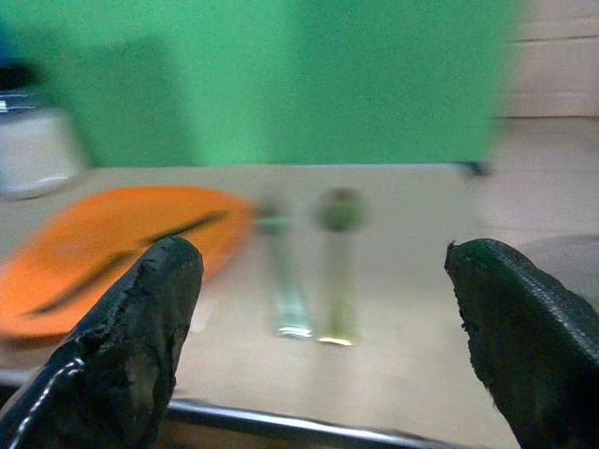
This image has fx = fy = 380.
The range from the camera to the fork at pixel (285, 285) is 30.7 cm.
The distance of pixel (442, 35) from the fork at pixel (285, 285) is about 31.4 cm.
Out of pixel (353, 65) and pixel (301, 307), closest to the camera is pixel (301, 307).
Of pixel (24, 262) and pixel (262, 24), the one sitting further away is pixel (262, 24).
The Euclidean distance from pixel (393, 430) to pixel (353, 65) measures 37.4 cm.
